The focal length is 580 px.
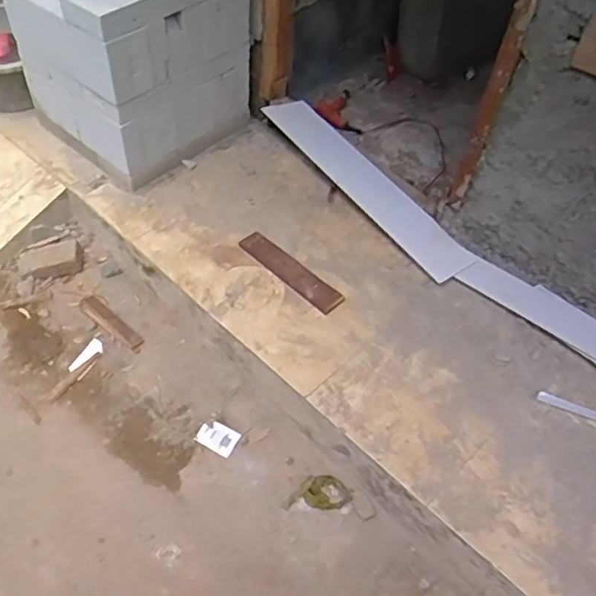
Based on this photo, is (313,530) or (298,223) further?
(298,223)

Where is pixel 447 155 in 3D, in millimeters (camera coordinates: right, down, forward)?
(624, -603, 2534)

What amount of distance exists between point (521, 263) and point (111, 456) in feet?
4.714

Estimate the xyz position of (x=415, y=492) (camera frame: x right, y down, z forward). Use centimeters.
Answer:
(28.7, 48.1, 147.0)

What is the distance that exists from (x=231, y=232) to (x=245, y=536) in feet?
3.279

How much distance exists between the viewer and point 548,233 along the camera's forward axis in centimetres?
189.3

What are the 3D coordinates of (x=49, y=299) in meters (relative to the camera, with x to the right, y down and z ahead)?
(-0.843, 0.007, 1.902)

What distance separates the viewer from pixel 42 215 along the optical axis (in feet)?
6.782

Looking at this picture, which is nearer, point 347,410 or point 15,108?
point 347,410

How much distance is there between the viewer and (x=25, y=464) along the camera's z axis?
1550 mm

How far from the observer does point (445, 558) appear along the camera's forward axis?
1.455 meters

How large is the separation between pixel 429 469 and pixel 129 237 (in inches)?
46.74

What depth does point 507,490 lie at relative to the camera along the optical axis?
1.501 m

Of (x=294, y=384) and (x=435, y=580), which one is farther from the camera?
(x=294, y=384)

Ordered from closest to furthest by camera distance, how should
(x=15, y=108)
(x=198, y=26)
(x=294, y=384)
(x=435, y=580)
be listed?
(x=435, y=580) < (x=294, y=384) < (x=198, y=26) < (x=15, y=108)

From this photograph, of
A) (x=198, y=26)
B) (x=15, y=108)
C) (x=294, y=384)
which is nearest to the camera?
(x=294, y=384)

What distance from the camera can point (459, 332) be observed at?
1.823 m

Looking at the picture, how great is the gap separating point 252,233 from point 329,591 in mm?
1109

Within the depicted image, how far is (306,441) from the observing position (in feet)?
5.405

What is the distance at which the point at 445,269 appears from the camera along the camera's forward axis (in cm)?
196.8

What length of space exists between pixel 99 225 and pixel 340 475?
1.191m

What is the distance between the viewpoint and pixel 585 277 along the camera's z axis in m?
1.875

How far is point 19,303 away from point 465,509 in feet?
4.930
